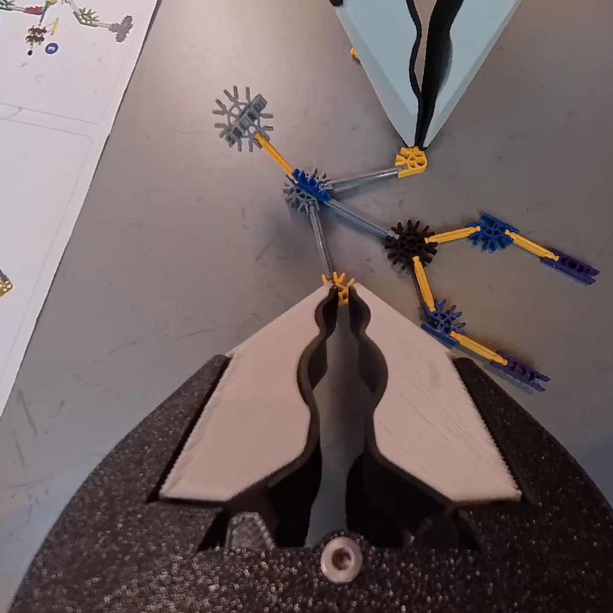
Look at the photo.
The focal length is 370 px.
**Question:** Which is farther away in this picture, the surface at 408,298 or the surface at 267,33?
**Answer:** surface at 267,33

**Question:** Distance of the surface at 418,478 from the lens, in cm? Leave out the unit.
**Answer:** 6.3

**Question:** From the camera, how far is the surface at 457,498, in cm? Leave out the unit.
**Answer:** 5.9

